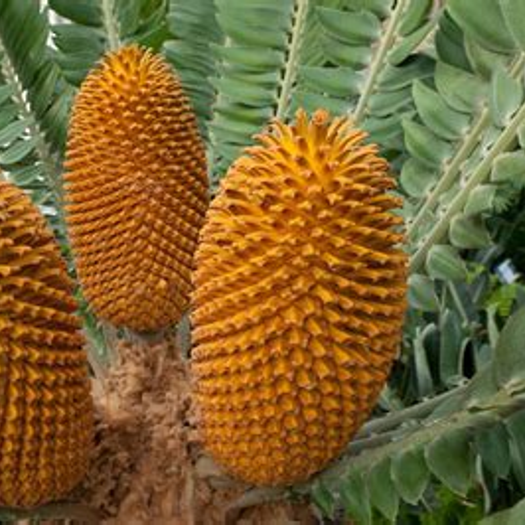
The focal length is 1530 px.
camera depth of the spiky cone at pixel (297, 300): 1.37 meters
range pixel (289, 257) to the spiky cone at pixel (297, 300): 0.04 meters
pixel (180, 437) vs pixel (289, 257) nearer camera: pixel (289, 257)
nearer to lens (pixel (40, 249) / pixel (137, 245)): pixel (40, 249)
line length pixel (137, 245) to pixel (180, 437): 0.22 meters
